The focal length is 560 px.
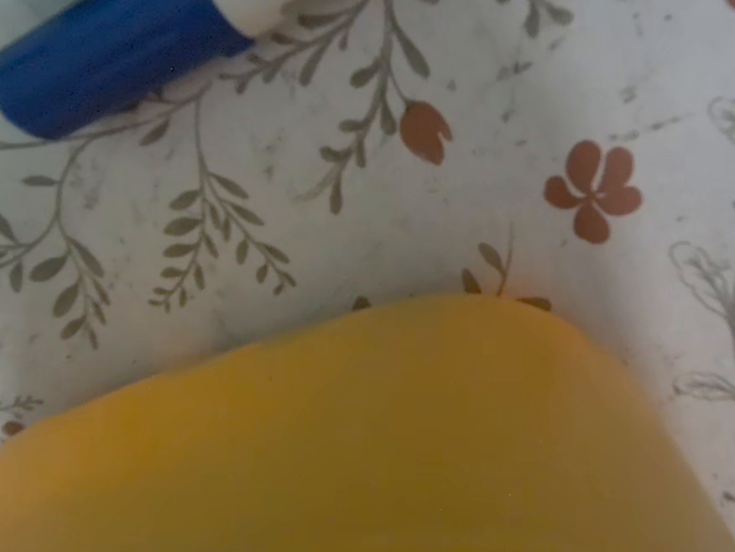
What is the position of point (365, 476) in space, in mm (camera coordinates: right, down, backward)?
(0, 17, -57)

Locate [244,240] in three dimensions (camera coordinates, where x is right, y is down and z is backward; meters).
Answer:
(-0.022, -0.007, -0.110)

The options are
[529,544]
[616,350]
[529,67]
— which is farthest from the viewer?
[616,350]

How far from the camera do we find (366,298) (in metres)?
0.11

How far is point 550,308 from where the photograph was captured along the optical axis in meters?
0.11

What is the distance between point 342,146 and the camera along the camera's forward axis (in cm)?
9.9

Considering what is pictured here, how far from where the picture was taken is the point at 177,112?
10.2 centimetres

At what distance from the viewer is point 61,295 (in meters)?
0.12

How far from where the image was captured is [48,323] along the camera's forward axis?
0.12m

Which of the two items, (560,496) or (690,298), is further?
(690,298)

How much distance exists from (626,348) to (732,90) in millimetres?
49

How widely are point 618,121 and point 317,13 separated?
2.09 inches

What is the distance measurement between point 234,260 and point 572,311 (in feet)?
0.21

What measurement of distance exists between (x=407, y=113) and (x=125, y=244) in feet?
0.19

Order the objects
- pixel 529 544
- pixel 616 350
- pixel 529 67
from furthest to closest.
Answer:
pixel 616 350, pixel 529 67, pixel 529 544

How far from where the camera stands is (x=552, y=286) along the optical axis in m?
0.10

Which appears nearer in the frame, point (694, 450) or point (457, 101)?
point (457, 101)

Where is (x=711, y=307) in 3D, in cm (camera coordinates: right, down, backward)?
(6.6, 0.5, -10.1)

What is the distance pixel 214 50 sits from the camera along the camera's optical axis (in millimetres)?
85

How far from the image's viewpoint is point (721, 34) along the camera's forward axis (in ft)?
0.26

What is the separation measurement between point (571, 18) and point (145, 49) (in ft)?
0.21

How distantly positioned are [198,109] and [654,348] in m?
0.10

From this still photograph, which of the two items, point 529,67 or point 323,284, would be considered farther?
point 323,284
